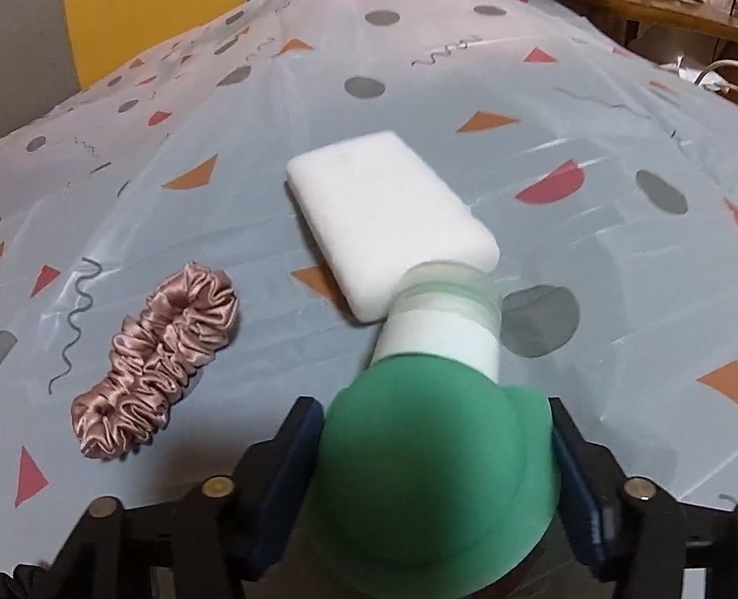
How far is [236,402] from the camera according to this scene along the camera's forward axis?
0.137 metres

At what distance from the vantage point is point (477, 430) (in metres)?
0.085

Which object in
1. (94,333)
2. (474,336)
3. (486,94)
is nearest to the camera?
(474,336)

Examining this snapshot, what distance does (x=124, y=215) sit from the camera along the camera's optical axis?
0.205 meters

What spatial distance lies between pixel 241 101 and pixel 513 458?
0.847 ft

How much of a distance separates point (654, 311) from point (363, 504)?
12.0cm

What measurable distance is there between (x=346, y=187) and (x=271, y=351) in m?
0.073

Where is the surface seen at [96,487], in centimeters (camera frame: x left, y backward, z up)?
(10.4, -12.0, -6.9)

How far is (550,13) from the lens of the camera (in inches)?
16.36

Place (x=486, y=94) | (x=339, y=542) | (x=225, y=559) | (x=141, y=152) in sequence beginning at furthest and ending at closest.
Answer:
(x=141, y=152)
(x=486, y=94)
(x=339, y=542)
(x=225, y=559)

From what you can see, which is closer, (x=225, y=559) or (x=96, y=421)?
(x=225, y=559)

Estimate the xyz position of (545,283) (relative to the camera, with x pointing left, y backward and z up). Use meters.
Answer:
(-0.064, -0.143, 0.006)

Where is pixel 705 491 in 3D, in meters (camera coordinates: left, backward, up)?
(-0.098, -0.085, -0.060)

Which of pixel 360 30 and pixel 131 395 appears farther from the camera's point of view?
pixel 360 30

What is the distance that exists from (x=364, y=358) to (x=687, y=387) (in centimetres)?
11.2

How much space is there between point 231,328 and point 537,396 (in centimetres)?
11.3

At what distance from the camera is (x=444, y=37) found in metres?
0.286

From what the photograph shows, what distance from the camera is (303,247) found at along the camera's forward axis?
0.586 ft

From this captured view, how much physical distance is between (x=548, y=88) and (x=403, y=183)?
152 millimetres

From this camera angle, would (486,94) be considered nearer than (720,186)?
No

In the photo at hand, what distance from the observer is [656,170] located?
176 millimetres

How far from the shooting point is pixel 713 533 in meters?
0.051

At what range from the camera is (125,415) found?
0.123m
